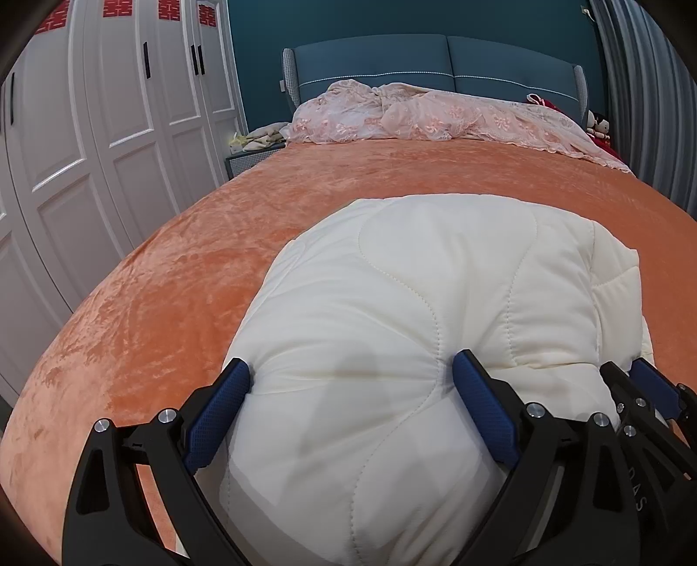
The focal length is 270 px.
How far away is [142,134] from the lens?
0.782 m

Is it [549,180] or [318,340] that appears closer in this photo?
[318,340]

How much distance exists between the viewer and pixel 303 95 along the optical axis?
1259 mm

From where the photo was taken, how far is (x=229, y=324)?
20.8cm

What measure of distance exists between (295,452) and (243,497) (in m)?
0.028

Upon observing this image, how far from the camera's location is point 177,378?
0.164 metres

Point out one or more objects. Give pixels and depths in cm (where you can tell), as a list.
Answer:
- blue headboard [436, 61]: 105.7 cm
- pink lace cover [436, 118]
- orange bedspread [183, 279]: 27.3 cm

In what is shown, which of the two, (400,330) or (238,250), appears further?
(238,250)

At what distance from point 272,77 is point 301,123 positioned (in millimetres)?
742

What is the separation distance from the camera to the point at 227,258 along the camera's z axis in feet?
0.977

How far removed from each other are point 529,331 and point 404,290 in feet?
0.201

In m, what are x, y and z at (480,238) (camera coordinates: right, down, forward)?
(0.067, -0.022, 0.124)

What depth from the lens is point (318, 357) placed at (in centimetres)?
10.0

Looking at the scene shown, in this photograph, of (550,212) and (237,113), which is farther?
(237,113)

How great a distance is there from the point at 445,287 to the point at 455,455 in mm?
72

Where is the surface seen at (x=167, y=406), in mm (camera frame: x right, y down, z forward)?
(-128, 88, 143)

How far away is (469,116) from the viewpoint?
34.23 inches

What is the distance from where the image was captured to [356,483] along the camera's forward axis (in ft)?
0.227
